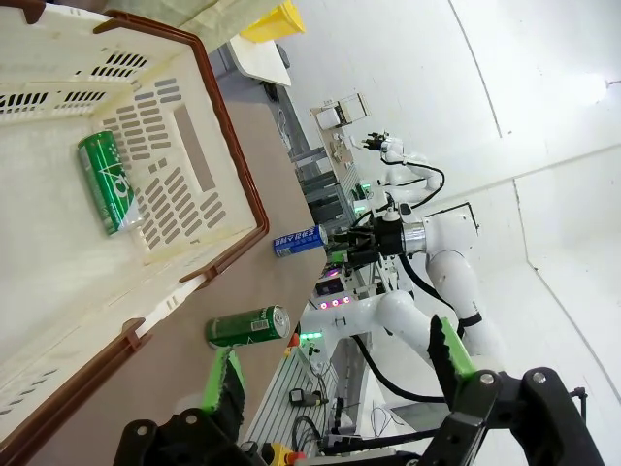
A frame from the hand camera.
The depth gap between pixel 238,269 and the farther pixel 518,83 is 2.65 metres.
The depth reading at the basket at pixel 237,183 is 0.39 metres.
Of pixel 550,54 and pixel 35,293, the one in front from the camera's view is pixel 35,293.
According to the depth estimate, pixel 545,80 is 3.19 metres from the camera.
